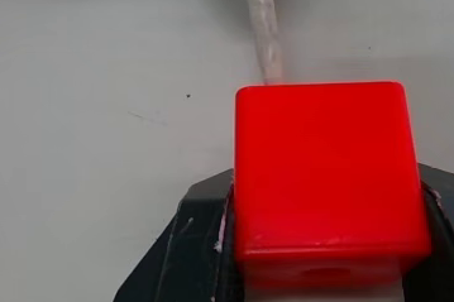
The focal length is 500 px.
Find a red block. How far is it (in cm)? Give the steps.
Position in the image: (328, 167)
Edge pixels: (234, 188), (418, 181)
Size in the image = √((418 - 234)² + (188 - 181)²) = 184 px
Real size ≈ 2.8 cm
Distance from the camera = focal length × real size / size in the image = 500 × 2.8 / 184 = 7.6 cm
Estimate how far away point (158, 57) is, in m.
0.12
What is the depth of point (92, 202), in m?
0.10
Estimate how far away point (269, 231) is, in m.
0.07
